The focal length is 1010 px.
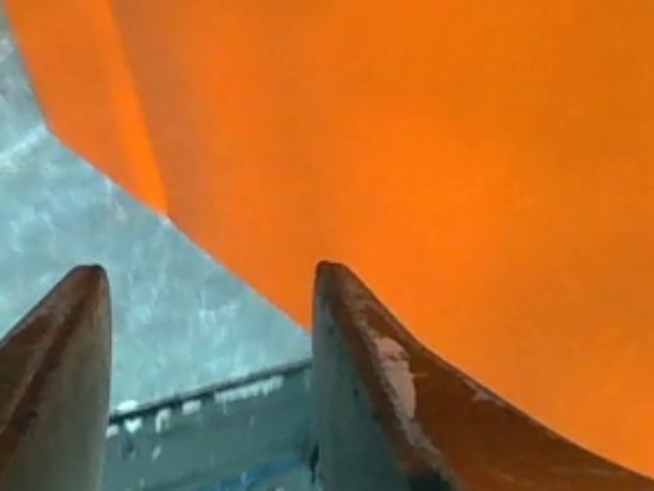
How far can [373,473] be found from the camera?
0.315 feet

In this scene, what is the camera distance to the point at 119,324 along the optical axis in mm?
382

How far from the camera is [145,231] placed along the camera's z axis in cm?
36.6

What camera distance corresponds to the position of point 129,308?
0.381m

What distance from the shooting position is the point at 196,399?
449 millimetres

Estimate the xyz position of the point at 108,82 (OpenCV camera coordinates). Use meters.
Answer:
(-0.054, -0.040, 0.242)

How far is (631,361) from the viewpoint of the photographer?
0.158 m

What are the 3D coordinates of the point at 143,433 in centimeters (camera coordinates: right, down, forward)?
(-7.9, 8.0, 43.1)

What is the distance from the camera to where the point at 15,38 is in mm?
275

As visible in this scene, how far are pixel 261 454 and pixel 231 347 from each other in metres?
0.090

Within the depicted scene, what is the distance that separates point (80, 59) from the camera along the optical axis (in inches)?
9.73

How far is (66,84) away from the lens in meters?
0.265

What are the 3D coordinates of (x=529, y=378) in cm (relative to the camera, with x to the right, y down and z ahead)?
(3.4, 2.2, 18.0)
